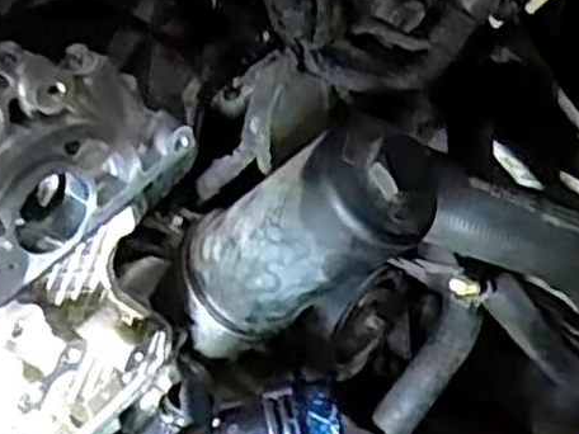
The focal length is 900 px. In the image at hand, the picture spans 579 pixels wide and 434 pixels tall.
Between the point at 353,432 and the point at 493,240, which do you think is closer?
the point at 493,240

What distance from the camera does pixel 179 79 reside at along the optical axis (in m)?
0.444

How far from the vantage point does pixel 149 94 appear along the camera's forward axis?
45.3 cm

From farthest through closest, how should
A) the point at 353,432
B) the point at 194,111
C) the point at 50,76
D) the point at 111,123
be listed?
the point at 353,432 → the point at 194,111 → the point at 111,123 → the point at 50,76

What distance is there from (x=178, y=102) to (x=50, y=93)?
0.156m

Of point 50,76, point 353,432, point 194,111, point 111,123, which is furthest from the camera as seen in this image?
point 353,432

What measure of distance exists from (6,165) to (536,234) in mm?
262

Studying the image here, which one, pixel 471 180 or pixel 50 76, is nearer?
pixel 50 76

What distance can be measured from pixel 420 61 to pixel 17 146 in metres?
0.196

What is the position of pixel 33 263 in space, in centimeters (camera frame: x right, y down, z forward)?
(-8.7, 1.6, 31.3)

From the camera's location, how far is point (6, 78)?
0.278 meters

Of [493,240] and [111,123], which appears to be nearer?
[111,123]

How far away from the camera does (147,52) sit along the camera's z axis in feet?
1.464

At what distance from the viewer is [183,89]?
443mm

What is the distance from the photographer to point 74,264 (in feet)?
1.159

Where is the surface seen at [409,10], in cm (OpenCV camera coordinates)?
(7.0, -12.1, 52.3)

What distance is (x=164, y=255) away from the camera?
0.444 metres

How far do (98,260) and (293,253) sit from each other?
0.280ft

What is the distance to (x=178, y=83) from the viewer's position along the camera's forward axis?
17.49 inches

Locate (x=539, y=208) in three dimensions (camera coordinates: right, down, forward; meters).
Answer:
(0.125, -0.004, 0.444)

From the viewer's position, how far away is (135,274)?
0.438 metres
